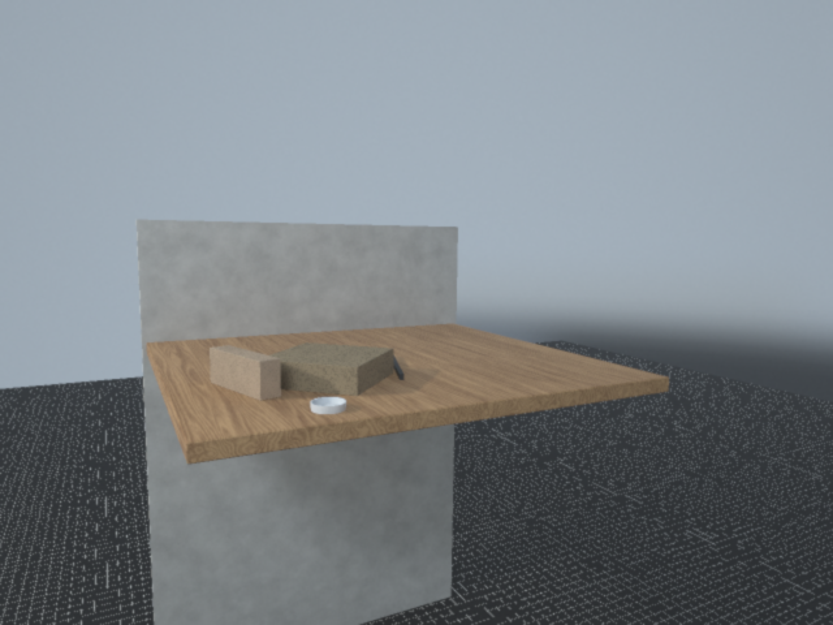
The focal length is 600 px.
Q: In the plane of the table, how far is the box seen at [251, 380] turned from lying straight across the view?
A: 44°
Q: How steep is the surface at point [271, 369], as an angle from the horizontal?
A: 90°
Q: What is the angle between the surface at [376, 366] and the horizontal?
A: 89°
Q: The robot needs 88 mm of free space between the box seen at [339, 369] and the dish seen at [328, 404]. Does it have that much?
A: nope
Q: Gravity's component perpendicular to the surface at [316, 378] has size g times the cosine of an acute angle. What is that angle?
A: 90°
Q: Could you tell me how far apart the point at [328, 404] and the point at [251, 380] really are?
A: 141 mm
